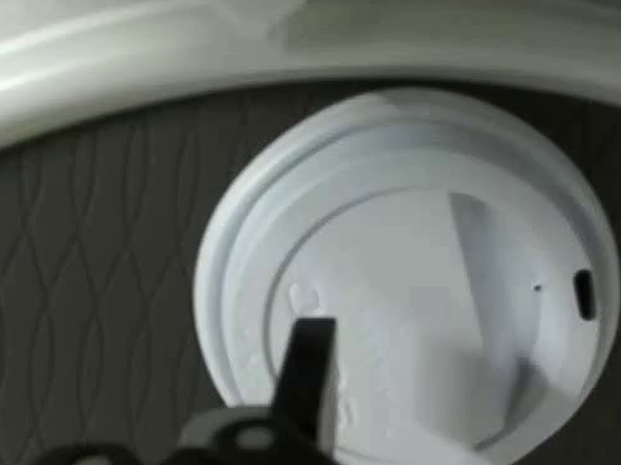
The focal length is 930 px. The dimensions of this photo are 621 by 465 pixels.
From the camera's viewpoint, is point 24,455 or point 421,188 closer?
point 421,188

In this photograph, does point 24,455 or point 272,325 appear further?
point 24,455

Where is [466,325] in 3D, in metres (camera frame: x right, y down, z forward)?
(0.031, 0.019, 0.185)

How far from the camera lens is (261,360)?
18.8cm

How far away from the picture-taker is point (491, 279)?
0.184 metres

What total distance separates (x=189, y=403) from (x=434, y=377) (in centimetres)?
5.7

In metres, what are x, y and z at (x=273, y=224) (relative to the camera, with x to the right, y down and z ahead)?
(-0.007, -0.002, 0.181)

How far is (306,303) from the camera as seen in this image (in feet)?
0.603

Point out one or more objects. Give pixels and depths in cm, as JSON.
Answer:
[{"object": "lid", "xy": [390, 307], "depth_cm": 18.4}]

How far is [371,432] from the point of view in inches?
7.56

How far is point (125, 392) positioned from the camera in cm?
20.9

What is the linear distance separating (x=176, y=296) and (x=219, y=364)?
0.059 feet

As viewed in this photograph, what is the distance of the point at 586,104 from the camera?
19.0 cm

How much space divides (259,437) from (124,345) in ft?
0.314

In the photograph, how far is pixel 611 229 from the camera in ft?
0.651

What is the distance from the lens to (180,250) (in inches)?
7.84

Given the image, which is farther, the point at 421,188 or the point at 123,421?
the point at 123,421

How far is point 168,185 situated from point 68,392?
0.053 m
